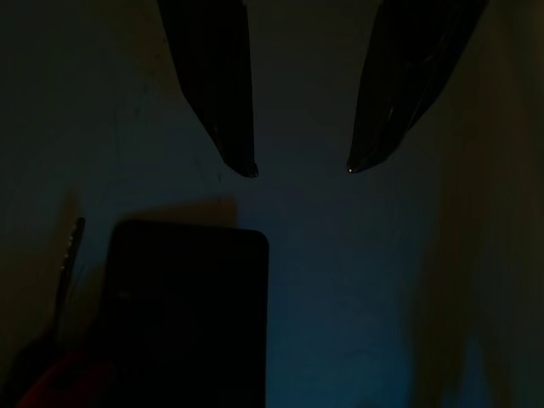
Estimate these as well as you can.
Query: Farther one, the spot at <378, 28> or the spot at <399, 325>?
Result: The spot at <399, 325>
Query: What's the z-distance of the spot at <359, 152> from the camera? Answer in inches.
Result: 3.8 inches
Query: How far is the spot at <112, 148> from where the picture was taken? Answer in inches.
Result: 7.2 inches
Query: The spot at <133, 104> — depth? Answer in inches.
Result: 7.4 inches
